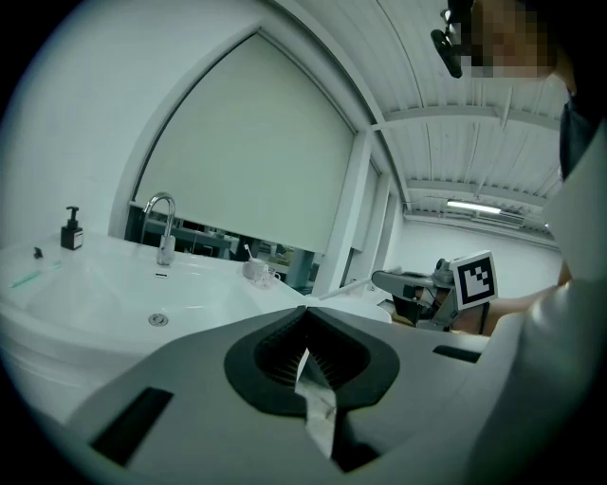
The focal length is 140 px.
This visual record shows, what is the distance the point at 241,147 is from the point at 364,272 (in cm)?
228.1

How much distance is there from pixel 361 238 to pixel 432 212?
327.2 cm

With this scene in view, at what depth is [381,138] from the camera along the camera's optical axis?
1794 mm

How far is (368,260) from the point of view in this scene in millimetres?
2212

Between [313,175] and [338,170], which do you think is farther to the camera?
[338,170]

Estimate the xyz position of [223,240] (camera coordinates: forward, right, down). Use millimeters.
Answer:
(1309, -800, -7)

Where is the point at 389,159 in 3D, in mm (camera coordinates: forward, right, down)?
(2112, 1503, -1440)

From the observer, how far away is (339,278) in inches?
60.39

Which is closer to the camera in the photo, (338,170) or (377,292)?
(338,170)

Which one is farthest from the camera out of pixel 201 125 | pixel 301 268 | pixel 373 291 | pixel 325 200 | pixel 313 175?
pixel 373 291

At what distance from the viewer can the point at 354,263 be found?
233.6 centimetres

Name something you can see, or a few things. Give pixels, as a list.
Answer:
- black pump bottle (70,228)

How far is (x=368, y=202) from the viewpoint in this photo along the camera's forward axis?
217.5 cm

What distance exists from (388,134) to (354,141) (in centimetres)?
55.0

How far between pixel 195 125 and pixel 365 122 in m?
1.83

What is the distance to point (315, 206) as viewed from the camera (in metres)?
1.31

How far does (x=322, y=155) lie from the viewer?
1252mm

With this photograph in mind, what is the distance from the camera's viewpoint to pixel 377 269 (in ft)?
9.28
